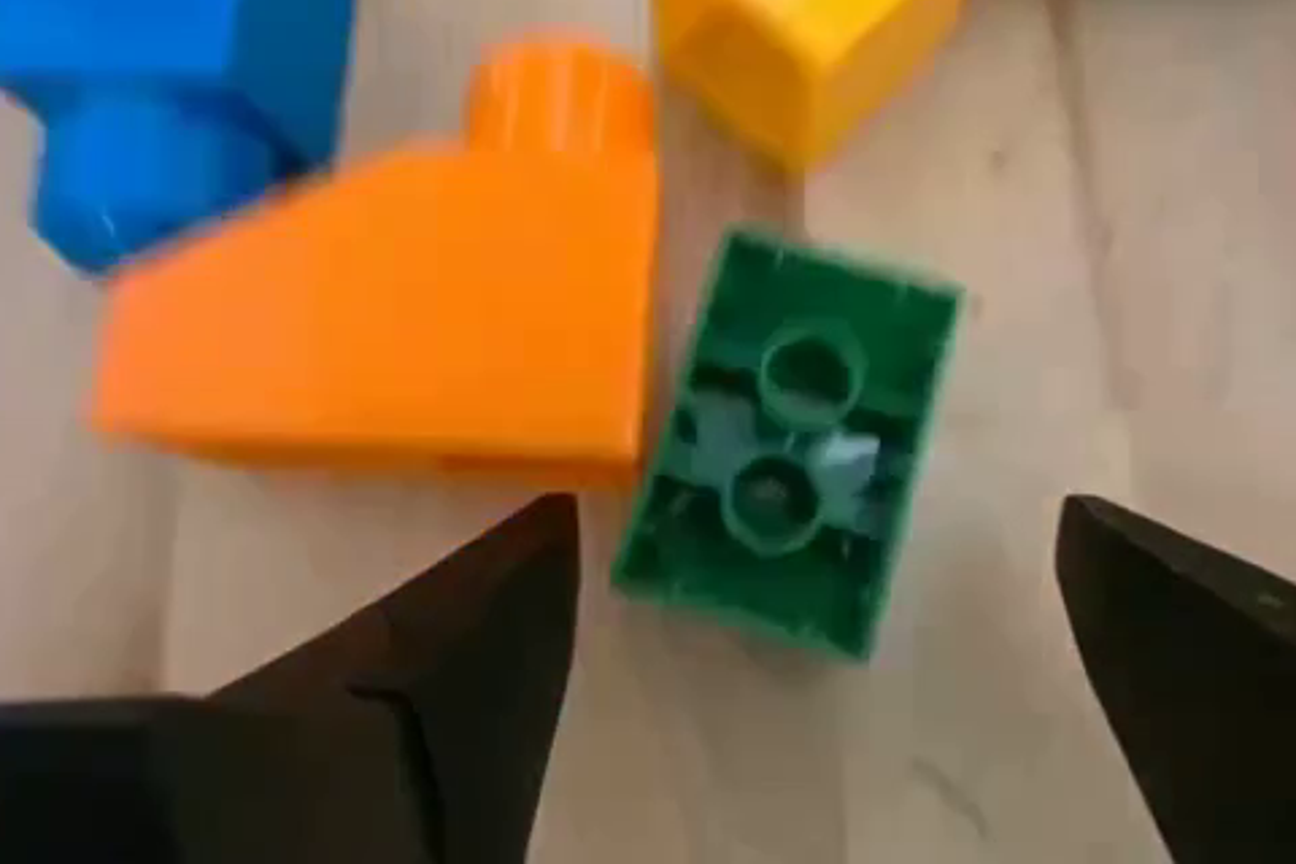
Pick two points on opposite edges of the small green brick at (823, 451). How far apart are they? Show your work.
Actual span ≈ 3.0 cm
Edge pixels: (673, 406), (913, 479)
Apparent span = √((913 − 673)² + (479 − 406)²) = 251 px
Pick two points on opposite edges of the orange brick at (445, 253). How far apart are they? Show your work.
Actual span ≈ 4.8 cm
Edge pixels: (210, 234), (654, 271)
Apparent span = √((654 − 210)² + (271 − 234)²) = 446 px
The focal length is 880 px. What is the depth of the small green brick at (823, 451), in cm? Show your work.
Distance = focal length × actual span ÷ apparent span = 880 × 3.0 ÷ 251 = 10.5 cm
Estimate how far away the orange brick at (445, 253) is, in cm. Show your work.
Distance = focal length × actual span ÷ apparent span = 880 × 4.8 ÷ 446 = 9.5 cm
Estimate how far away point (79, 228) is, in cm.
10.3
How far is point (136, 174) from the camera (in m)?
0.101
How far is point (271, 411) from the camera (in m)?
0.091
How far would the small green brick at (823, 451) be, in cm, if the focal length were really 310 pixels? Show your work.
Distance = focal length × actual span ÷ apparent span = 310 × 3.0 ÷ 251 = 3.7 cm
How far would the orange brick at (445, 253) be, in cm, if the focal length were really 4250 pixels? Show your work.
Distance = focal length × actual span ÷ apparent span = 4250 × 4.8 ÷ 446 = 45.7 cm
